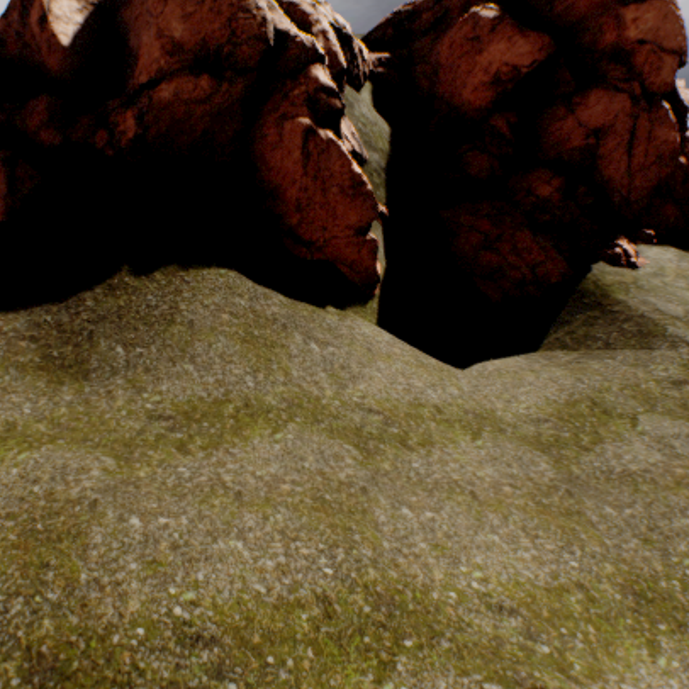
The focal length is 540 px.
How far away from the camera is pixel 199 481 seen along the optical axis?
6005mm

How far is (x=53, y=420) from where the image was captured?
263 inches

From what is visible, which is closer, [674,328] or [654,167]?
[674,328]

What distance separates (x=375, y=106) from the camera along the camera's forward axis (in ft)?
50.6

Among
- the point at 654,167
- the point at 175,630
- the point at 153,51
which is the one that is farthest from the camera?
the point at 654,167

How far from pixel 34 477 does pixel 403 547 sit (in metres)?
4.06

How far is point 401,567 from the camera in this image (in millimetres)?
5710

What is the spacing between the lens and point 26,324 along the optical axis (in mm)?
7674

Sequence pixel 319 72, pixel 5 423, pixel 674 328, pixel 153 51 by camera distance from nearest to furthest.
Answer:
pixel 5 423, pixel 153 51, pixel 319 72, pixel 674 328

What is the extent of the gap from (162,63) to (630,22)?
11650mm

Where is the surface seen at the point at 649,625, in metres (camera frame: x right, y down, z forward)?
(3.21, 3.01, 6.21)

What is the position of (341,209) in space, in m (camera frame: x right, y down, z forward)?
(-0.10, -2.59, 10.49)

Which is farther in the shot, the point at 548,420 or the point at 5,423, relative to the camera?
the point at 548,420

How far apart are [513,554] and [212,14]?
9787 millimetres

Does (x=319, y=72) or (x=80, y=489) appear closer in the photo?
(x=80, y=489)

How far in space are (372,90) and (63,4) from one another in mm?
8476

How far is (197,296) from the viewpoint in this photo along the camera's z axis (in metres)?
8.68

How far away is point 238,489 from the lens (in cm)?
602

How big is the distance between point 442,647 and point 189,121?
914 cm

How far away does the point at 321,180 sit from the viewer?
10315 millimetres

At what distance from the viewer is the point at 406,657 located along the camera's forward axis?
191 inches

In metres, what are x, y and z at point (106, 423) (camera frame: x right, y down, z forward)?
(-3.09, 1.02, 6.70)

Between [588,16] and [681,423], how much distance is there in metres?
11.2
